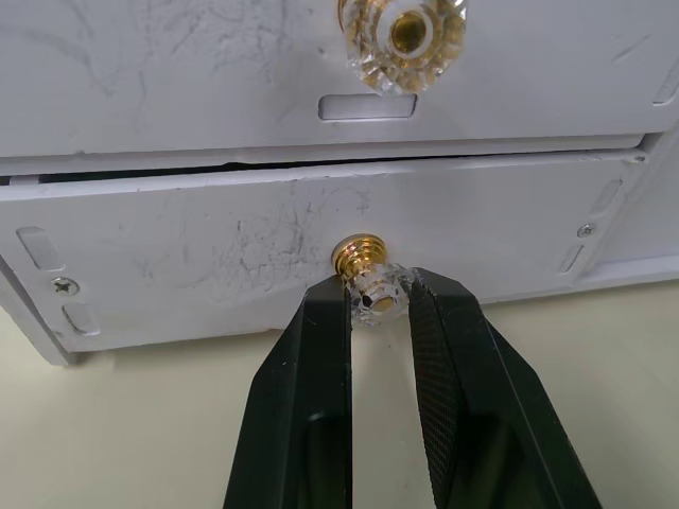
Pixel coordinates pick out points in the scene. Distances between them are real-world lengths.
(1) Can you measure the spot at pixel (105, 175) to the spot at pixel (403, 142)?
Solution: approximately 59mm
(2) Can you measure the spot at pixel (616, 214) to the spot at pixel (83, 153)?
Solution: approximately 128mm
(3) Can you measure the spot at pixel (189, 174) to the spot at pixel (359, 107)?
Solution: approximately 36mm
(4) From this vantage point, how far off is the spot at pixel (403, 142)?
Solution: approximately 87mm
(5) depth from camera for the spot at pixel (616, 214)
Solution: approximately 113mm
